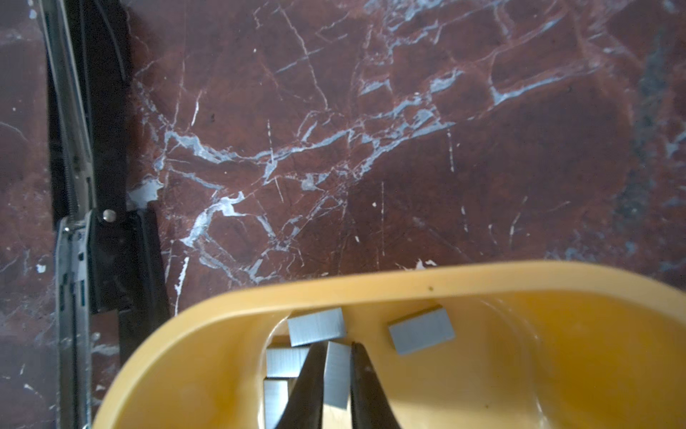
**Is the yellow tray located at (565, 352) positioned less than 0.06m from the arm's fingertips? Reply YES or NO.**
NO

